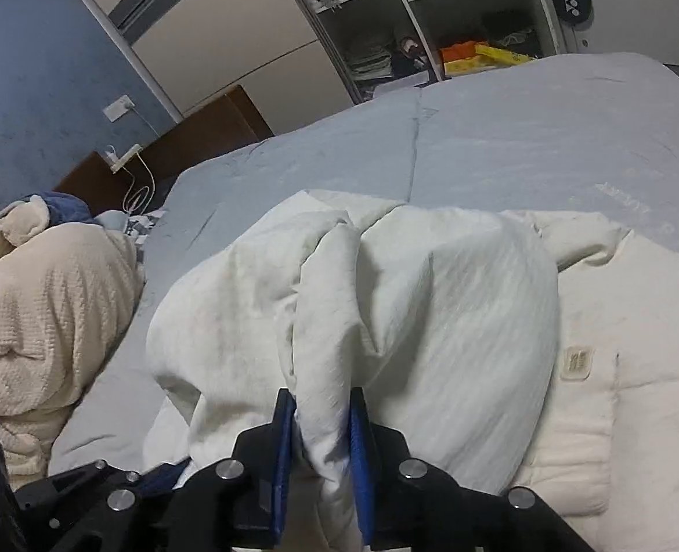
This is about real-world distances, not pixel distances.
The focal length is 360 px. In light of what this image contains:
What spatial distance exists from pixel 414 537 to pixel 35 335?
765 mm

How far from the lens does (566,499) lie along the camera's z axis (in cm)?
15.3

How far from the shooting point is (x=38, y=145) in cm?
103.2

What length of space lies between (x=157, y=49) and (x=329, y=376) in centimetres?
191.6

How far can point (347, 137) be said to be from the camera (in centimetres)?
75.7

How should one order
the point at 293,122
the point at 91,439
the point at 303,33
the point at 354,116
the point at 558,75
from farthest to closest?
the point at 293,122 > the point at 303,33 > the point at 354,116 > the point at 558,75 > the point at 91,439

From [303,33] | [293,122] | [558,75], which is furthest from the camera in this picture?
[293,122]

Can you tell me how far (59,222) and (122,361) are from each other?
0.49m

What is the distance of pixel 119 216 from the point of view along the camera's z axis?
3.599 ft

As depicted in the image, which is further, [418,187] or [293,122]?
[293,122]

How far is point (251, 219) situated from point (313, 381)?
0.65 meters

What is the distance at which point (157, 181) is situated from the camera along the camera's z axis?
4.310ft

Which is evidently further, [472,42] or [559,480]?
[472,42]

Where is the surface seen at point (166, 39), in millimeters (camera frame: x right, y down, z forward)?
(-799, -1166, 1291)

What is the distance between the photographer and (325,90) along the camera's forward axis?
1.38 metres

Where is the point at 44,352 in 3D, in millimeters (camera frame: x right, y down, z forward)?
(-580, 134, 517)

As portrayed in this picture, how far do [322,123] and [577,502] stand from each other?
0.94m

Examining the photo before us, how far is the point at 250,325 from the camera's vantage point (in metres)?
0.14

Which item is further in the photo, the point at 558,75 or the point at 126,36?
the point at 126,36

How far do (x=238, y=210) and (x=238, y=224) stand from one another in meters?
0.07

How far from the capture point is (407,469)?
7.6cm

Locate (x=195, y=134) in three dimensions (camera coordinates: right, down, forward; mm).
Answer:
(-497, -508, 1121)

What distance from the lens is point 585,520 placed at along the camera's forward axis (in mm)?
146
